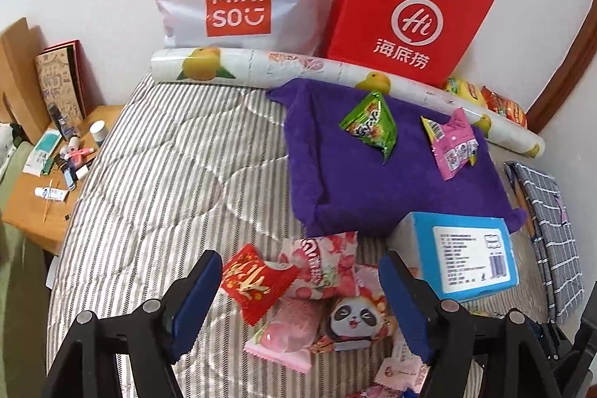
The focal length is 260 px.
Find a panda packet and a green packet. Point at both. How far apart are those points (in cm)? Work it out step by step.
Panda packet: pixel (353, 321), depth ≈ 16.8 cm
Green packet: pixel (369, 125), depth ≈ 30.3 cm
Difference in the image plane ≈ 18.1 cm
Depth difference = 30.3 - 16.8 = 13.5 cm
Distance = √(difference in the image plane² + depth difference²) = √(18.1² + 13.5²) = 22.6 cm
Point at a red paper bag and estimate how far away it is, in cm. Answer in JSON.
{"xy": [405, 11], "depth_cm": 28.2}
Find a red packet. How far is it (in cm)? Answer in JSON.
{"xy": [257, 279], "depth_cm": 17.6}
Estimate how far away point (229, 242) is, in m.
0.23
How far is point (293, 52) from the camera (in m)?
0.34
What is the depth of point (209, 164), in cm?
27.0
